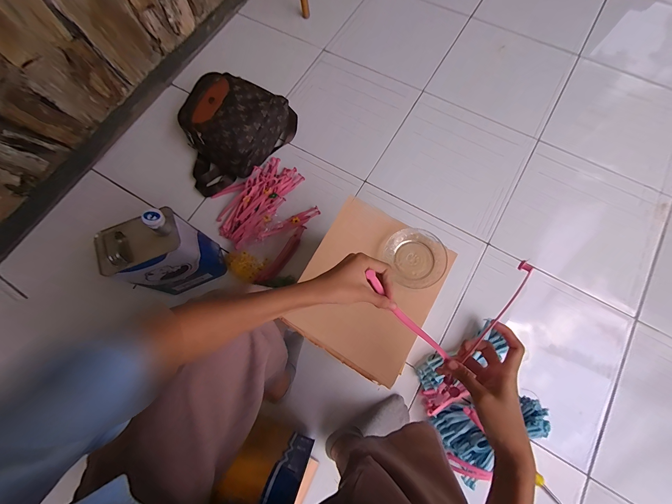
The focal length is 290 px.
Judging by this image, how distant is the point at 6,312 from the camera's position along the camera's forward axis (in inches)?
33.11

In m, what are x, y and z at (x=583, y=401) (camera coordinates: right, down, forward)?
(0.594, 0.359, 0.687)

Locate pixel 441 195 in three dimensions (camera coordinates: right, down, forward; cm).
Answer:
(37.3, -20.0, 101.7)

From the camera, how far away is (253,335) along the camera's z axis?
38.7 cm

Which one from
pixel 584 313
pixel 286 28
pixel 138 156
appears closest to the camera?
pixel 584 313

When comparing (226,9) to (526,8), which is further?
(526,8)

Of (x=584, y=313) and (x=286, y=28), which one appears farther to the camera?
(x=286, y=28)

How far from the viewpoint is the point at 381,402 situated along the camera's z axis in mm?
677

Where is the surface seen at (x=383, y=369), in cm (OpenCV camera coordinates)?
(8.2, 20.1, 49.1)

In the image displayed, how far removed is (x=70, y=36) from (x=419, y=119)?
964 millimetres

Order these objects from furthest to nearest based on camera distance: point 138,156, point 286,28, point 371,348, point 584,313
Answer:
point 286,28, point 138,156, point 584,313, point 371,348

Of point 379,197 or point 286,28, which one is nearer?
point 379,197

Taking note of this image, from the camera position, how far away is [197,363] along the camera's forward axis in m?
0.356

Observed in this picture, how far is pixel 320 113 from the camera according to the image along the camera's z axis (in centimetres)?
89.1

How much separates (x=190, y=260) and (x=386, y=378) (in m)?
0.487

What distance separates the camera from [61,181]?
0.834 meters

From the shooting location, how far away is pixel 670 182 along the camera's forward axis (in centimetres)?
83.0

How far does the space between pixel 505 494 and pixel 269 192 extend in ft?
2.457

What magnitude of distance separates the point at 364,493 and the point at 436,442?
180mm

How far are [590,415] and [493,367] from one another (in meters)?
0.575

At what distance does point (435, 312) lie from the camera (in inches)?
29.61

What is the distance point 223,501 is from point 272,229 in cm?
56.6

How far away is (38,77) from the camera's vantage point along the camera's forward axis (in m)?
0.707
